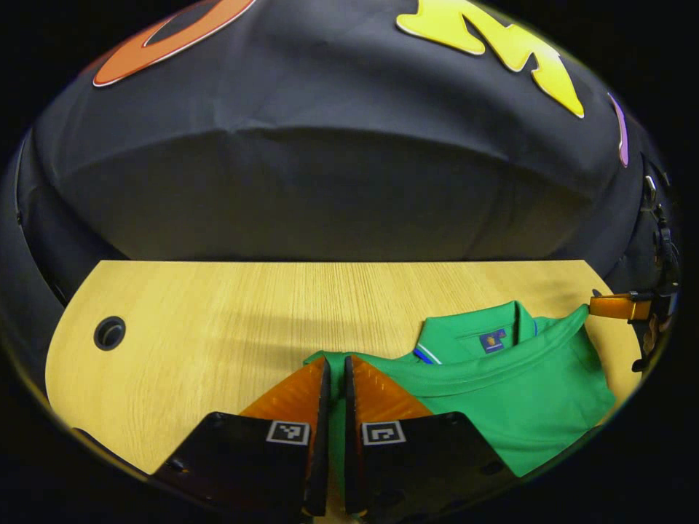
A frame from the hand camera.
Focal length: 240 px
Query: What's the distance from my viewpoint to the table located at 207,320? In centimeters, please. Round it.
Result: 19
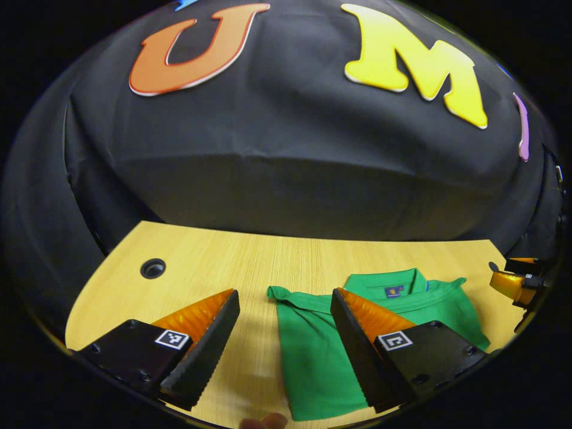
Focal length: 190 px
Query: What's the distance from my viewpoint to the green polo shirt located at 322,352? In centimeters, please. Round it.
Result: 17
